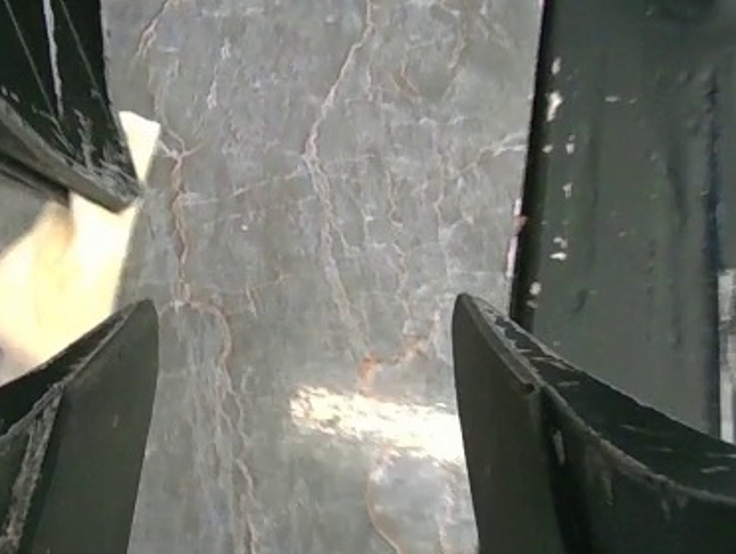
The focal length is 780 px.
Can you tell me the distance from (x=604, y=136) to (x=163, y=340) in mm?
167

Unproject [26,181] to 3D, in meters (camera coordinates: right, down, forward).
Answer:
(-0.100, -0.028, 0.221)

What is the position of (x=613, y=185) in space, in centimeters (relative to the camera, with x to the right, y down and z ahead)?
(8.4, -3.2, 27.1)

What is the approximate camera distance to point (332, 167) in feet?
0.861

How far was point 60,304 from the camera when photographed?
0.233 meters

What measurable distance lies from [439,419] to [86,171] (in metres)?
0.125

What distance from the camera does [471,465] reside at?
14.7 cm

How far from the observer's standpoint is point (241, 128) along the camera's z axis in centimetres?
26.4

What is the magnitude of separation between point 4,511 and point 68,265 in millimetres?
173

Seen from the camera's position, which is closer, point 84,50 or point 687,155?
point 84,50

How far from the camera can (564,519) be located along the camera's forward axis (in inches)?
3.58

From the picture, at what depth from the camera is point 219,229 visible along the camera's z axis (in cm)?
24.9

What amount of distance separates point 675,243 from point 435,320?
87mm

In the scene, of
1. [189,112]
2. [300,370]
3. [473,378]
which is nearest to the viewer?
[473,378]

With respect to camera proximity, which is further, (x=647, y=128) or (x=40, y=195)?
(x=647, y=128)

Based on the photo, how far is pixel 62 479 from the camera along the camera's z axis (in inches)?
3.71

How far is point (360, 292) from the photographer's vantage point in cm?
24.7

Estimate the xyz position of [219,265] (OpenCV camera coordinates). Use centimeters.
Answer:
(-4.7, -0.4, 24.4)

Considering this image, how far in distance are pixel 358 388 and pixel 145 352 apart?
0.345ft

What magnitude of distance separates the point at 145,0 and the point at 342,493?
0.617ft

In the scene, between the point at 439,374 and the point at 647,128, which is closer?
the point at 439,374

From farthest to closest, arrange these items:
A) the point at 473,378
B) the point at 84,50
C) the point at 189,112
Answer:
1. the point at 189,112
2. the point at 84,50
3. the point at 473,378

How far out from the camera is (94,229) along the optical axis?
24.2 centimetres
